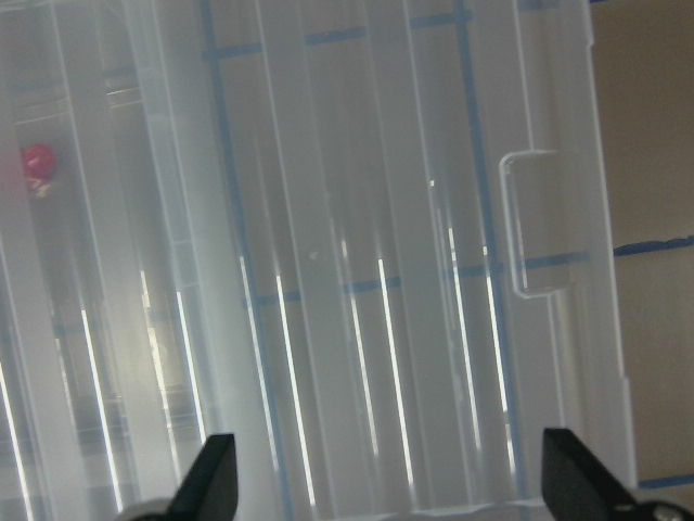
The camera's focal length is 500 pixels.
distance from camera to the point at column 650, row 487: 50.6 cm
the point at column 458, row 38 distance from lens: 46.9 cm
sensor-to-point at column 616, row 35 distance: 46.7 cm
